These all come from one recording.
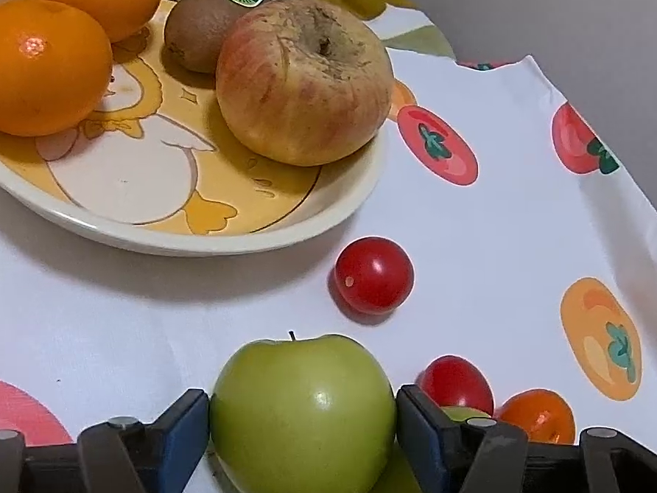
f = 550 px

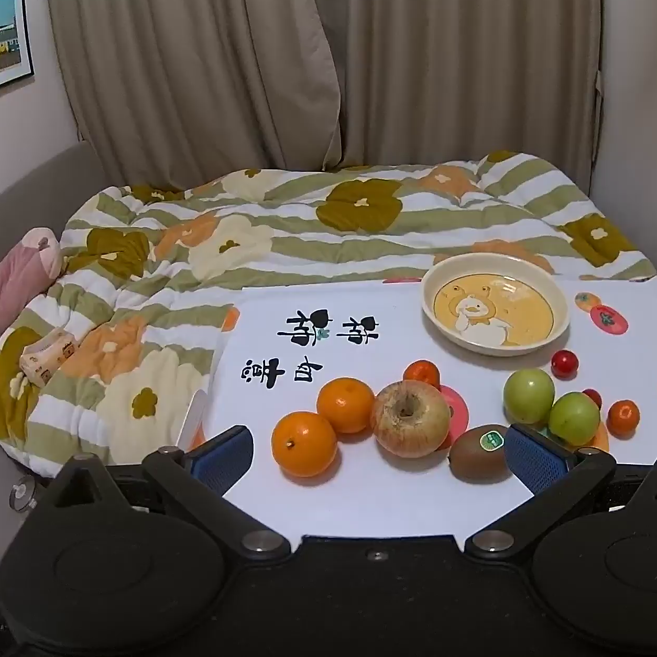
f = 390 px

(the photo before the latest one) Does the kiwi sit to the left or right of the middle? Left.
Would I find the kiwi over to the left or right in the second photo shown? Right.
